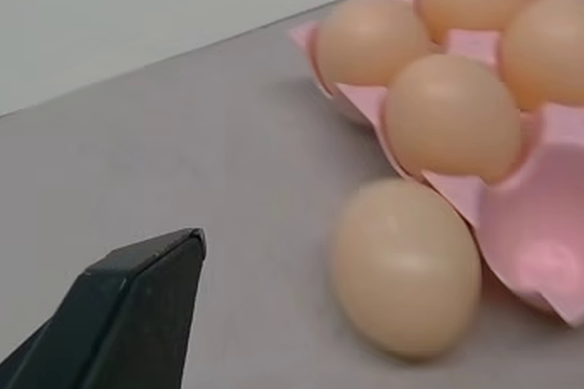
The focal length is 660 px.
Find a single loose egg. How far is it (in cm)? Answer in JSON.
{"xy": [405, 267], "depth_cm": 16.3}
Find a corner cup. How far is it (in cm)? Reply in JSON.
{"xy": [568, 227], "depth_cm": 19.4}
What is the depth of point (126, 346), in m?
0.071
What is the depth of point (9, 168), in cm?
22.6
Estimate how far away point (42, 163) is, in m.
0.228
